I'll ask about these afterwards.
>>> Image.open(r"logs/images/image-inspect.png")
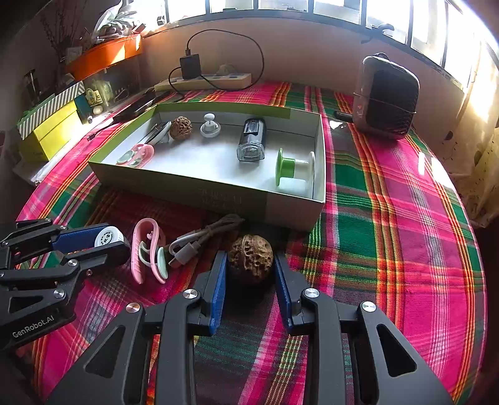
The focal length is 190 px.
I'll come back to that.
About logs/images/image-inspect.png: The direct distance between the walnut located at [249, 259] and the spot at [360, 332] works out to 2.7 inches.
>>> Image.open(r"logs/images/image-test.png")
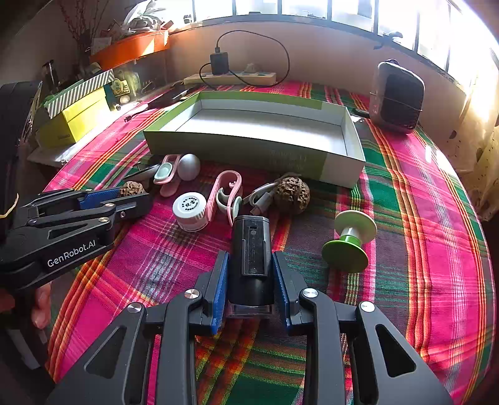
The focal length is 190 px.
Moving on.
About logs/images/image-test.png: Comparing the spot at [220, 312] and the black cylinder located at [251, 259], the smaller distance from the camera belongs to the spot at [220, 312].
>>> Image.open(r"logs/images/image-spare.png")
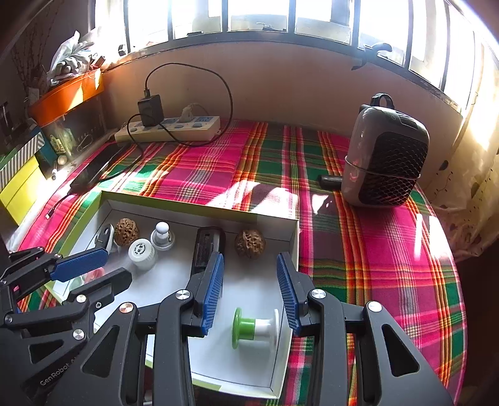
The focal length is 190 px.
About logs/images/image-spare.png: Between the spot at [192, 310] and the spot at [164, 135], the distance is 14.3 inches.
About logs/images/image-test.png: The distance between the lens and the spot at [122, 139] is 10.5 inches.
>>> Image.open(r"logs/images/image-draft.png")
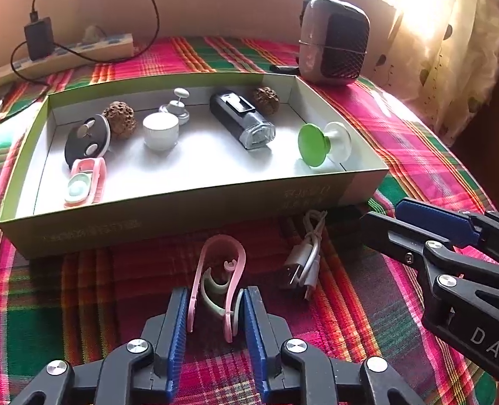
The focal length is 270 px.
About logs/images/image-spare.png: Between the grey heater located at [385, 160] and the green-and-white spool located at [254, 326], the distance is 8.1 inches.
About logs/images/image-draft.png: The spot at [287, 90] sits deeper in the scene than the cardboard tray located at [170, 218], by 5.3 inches.
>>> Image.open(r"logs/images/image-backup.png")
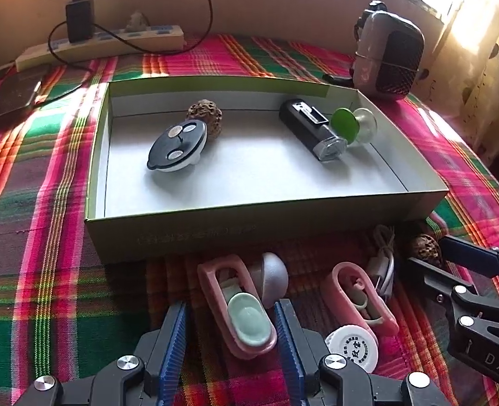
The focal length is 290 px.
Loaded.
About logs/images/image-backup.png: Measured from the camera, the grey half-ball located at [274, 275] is 4.7 inches away.
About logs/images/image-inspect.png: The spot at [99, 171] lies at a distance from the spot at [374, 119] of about 14.8 inches.
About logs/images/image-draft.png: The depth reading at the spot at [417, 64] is 22.5 inches.
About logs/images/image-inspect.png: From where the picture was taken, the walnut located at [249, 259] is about 4.1 inches away.
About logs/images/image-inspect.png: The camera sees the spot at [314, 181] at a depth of 6.8 inches.
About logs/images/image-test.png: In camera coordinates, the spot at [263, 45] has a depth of 16.1 inches.
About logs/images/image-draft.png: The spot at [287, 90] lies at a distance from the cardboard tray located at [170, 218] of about 8.0 inches.
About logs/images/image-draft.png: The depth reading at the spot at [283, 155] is 8.4 inches.
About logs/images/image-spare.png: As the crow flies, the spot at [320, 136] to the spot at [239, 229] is 12.0 inches.
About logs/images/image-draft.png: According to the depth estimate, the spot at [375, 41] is 23.5 inches from the camera.
